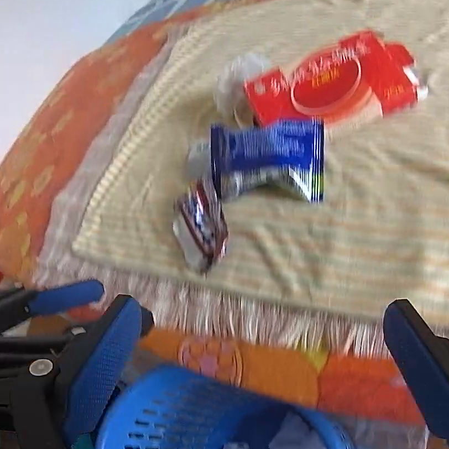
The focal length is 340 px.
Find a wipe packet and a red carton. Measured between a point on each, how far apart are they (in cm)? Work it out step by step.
Wipe packet: pixel (282, 152), depth ≈ 25.4 cm
Red carton: pixel (359, 80), depth ≈ 27.2 cm
Offset in the image plane ≈ 9.8 cm
Depth offset = 27.2 − 25.4 = 1.8 cm
Distance = √(offset in the image plane² + depth offset²) = √(9.8² + 1.8²) = 10.0 cm
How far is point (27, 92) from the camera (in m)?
0.77
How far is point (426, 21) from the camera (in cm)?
34.0
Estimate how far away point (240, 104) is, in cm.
32.7
